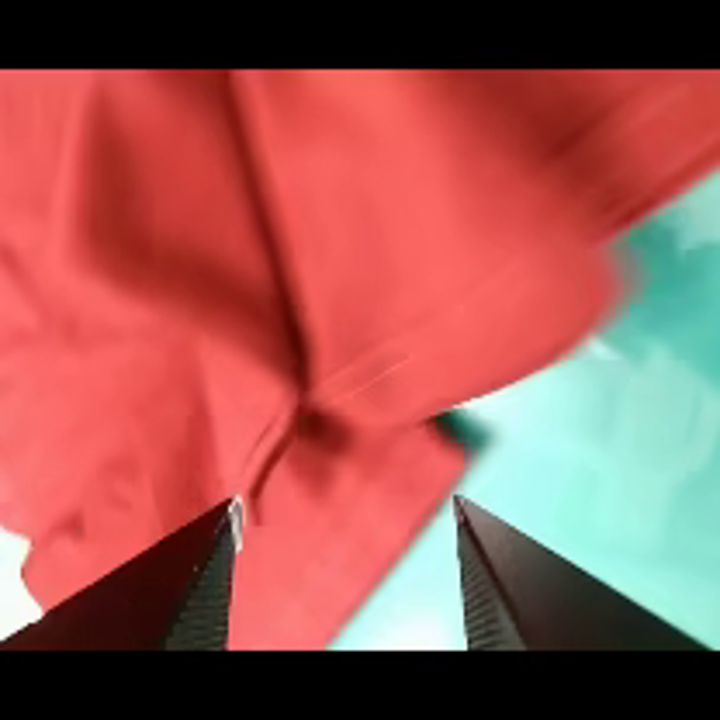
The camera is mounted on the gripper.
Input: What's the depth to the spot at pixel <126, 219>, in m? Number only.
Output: 0.277
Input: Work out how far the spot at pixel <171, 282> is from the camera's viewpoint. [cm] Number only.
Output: 27.8
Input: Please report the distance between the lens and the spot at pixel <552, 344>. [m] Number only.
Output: 0.236
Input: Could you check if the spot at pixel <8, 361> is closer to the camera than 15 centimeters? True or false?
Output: false
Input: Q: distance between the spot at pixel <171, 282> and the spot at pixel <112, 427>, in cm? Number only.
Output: 8.0
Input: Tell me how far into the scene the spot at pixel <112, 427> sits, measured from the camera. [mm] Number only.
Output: 322
